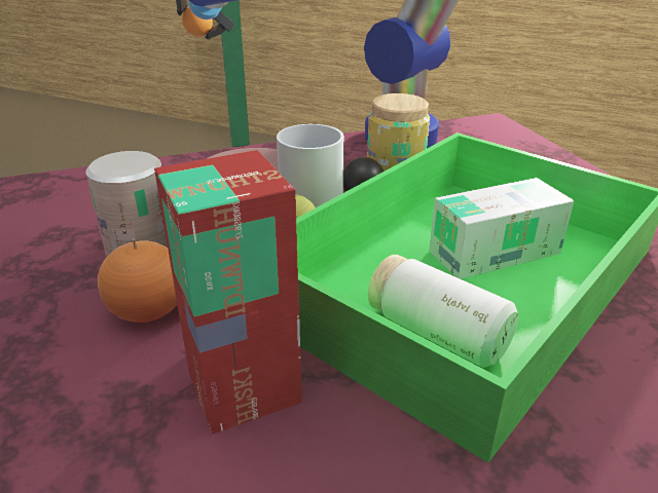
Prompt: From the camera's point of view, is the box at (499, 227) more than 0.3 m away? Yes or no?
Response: yes

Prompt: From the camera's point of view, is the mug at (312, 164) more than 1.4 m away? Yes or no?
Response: no

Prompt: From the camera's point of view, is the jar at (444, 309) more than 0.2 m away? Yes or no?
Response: yes

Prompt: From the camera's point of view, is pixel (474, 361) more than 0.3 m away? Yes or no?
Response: yes

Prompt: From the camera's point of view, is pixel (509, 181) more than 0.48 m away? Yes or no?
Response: yes

